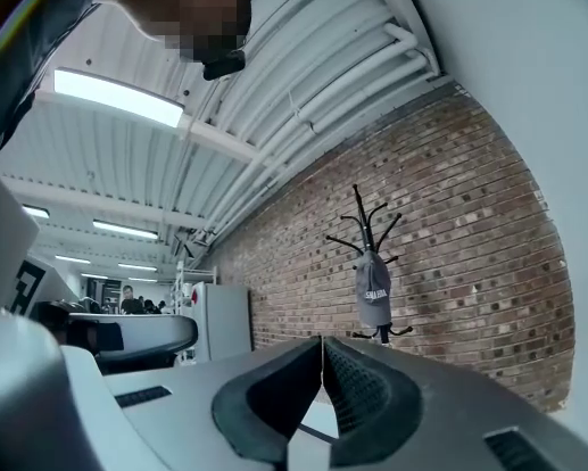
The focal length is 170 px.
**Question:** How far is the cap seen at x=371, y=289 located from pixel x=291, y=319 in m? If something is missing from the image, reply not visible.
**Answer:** 1.09m

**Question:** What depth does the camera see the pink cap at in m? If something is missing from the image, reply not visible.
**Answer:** not visible

